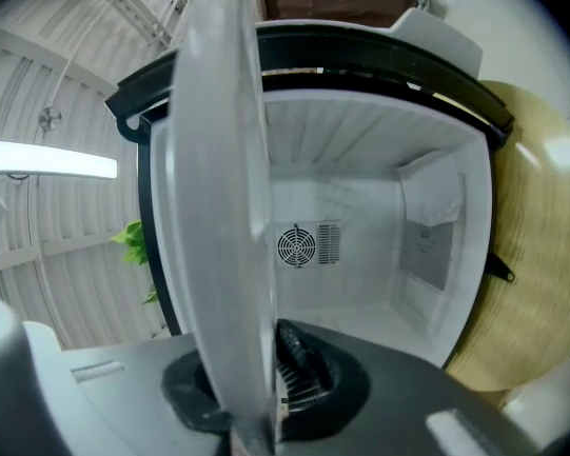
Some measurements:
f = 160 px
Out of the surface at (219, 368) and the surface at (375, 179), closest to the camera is the surface at (219, 368).
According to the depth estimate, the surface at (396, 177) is 11.6 inches from the camera.
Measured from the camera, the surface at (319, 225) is 11.9 inches away.
